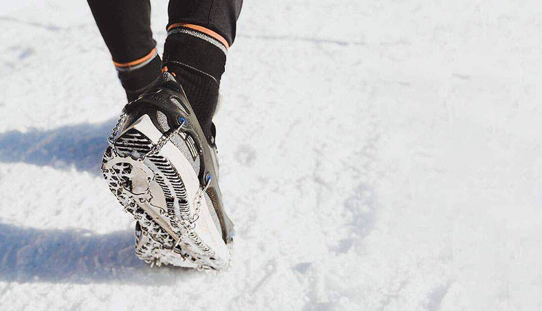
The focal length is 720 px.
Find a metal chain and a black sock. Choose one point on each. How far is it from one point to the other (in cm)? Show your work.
Metal chain: pixel (163, 141), depth ≈ 95.2 cm
Black sock: pixel (197, 68), depth ≈ 108.7 cm
Offset in the image plane ≈ 11.6 cm
Depth offset = 108.7 − 95.2 = 13.5 cm
Straight-line distance = √(offset in the image plane² + depth offset²) = √(11.6² + 13.5²) = 17.8 cm
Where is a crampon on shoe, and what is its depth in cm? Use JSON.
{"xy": [168, 181], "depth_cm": 98.9}
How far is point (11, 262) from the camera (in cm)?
128.6
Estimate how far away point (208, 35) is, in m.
1.084
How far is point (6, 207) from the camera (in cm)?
141.6
